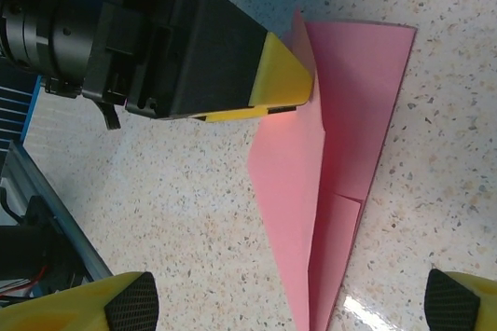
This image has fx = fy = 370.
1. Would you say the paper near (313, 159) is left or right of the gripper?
right
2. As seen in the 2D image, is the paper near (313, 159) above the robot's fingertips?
yes
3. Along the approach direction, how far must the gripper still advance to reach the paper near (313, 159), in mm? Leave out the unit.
126
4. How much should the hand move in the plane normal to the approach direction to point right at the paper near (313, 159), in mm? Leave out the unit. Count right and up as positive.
14, -27
